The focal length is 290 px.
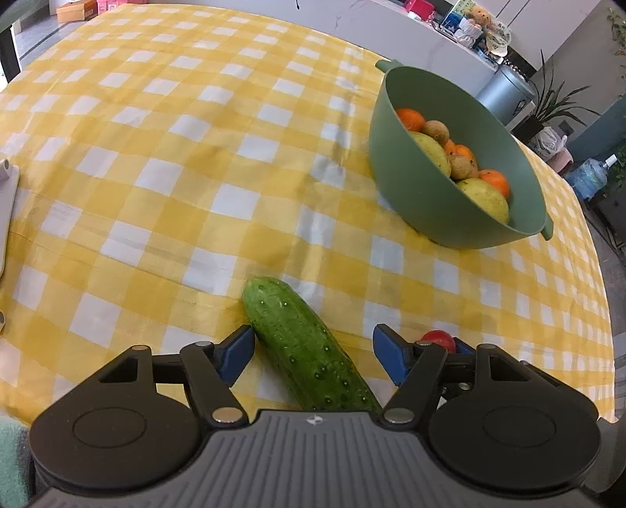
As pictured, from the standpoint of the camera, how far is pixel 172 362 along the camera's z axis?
0.278ft

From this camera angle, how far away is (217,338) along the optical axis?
16.0 cm

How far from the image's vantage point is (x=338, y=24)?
3.794 feet

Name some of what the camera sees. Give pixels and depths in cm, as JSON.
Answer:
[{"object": "tablecloth", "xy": [176, 156], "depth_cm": 19.6}, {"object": "green cucumber", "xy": [308, 347], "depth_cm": 13.9}]

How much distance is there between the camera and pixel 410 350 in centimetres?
10.6

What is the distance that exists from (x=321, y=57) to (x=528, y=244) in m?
0.376

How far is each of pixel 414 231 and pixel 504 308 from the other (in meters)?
0.128

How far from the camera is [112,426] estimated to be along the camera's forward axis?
0.151ft

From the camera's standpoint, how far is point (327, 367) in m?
0.130

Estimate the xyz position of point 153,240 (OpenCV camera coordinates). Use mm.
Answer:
(-104, -13, 169)

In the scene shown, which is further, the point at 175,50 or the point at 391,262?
the point at 175,50

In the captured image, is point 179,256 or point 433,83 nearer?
point 179,256

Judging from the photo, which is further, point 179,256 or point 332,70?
point 332,70

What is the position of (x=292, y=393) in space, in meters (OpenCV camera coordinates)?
(-0.013, 0.076, 0.154)

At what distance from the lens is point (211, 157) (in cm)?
20.6

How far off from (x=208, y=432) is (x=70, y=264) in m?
0.167

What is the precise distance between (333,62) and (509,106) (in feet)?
4.627

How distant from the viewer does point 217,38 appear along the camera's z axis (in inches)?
11.27
